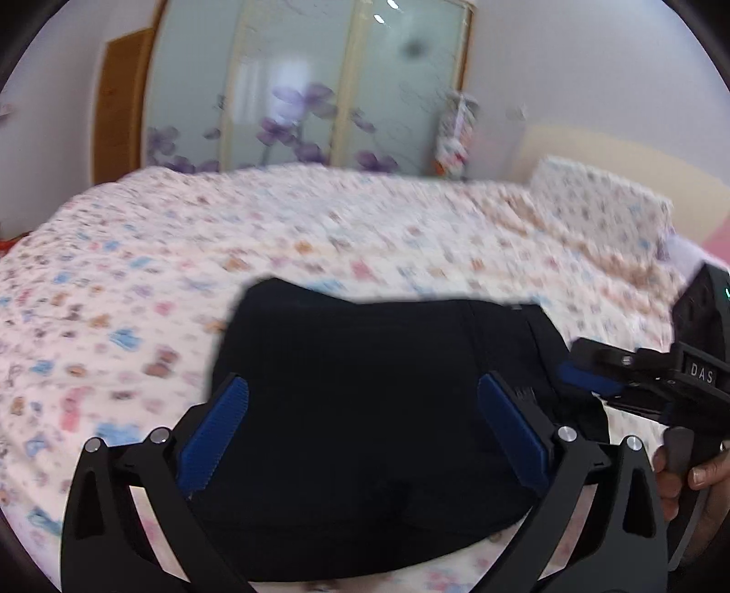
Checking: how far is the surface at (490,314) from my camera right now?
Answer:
About 25.6 cm from the camera.
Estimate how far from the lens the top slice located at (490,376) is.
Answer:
I can't see the top slice here.
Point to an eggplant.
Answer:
I can't spot any eggplant.
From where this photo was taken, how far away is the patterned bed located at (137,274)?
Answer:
Around 30.6 cm.
